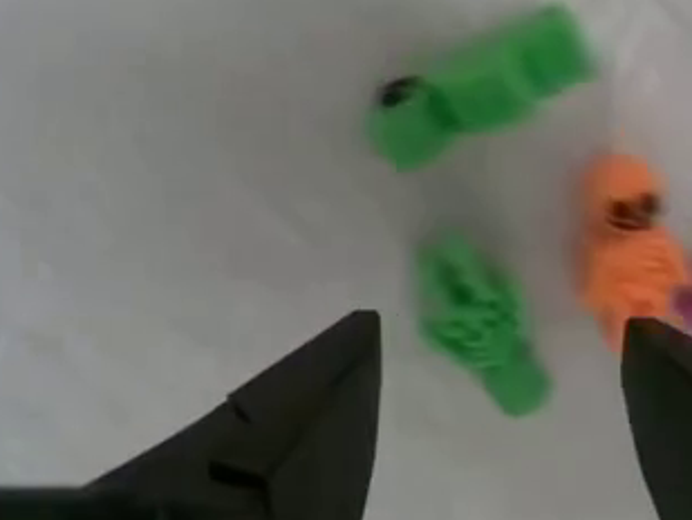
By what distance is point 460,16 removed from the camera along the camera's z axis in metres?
0.11

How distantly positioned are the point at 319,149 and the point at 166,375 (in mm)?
45

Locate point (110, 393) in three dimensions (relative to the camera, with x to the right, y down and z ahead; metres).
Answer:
(-0.038, 0.021, 0.124)

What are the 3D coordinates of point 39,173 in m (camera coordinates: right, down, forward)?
(-0.045, -0.013, 0.112)

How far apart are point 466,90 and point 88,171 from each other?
0.06 meters

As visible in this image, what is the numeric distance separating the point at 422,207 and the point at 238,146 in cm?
3.0

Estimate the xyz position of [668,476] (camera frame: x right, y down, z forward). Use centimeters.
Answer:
(4.0, 2.7, 8.7)

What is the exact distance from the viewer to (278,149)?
113 millimetres

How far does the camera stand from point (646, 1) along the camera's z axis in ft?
0.35

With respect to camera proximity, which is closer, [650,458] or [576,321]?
[650,458]

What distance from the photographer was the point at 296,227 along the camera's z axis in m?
0.12

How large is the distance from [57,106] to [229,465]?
0.221ft

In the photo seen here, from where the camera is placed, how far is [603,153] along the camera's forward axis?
0.12 metres

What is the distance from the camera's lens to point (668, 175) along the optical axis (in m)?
0.12

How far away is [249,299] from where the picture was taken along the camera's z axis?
120 millimetres

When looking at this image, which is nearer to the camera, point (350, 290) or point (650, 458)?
point (650, 458)

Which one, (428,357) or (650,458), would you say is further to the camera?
(428,357)

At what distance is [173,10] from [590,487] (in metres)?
0.11

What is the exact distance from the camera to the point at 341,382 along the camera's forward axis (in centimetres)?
8.2

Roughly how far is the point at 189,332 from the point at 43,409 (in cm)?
2.6

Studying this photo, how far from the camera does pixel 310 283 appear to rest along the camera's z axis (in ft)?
0.39
